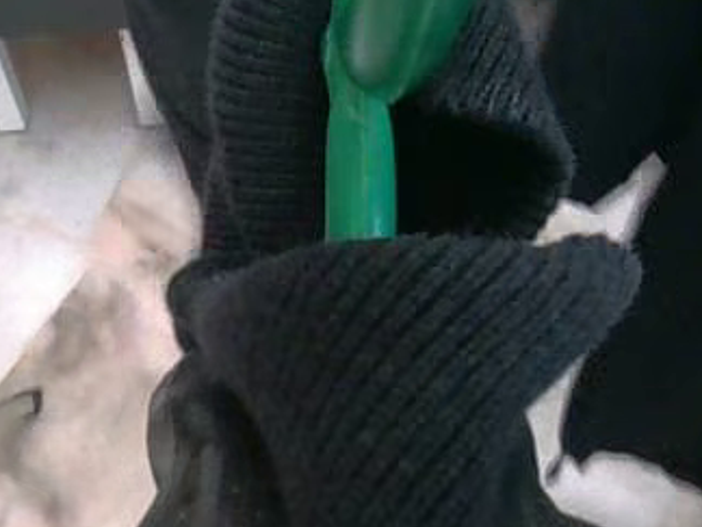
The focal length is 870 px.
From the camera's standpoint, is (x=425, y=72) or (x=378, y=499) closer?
(x=378, y=499)

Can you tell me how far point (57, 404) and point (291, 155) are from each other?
81.0 cm

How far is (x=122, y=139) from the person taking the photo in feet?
3.482

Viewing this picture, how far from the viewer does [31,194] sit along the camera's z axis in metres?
1.005

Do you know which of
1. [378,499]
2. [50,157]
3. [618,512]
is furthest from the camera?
[50,157]

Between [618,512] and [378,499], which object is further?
[618,512]

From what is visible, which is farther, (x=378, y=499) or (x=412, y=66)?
(x=412, y=66)

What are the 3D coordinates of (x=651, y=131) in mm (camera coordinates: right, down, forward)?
(148, -64, 457)

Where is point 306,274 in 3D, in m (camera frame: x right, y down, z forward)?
(-0.003, 0.001, 0.062)

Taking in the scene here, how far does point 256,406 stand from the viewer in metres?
0.064

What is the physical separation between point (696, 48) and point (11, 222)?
0.783 meters

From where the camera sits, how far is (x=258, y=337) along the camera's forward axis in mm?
64

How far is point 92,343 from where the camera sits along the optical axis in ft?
2.874

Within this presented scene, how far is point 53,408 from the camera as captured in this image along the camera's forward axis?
82.8cm

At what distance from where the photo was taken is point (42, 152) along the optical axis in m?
1.047

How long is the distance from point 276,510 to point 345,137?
0.037 meters

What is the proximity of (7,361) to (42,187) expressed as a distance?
0.795 ft

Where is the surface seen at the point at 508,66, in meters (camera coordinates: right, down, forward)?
(0.014, -0.017, 0.082)

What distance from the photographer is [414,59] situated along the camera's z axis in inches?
2.98

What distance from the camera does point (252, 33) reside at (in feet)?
0.282

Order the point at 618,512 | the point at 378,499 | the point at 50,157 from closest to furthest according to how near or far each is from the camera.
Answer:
the point at 378,499 → the point at 618,512 → the point at 50,157

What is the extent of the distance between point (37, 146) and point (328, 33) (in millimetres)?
1049
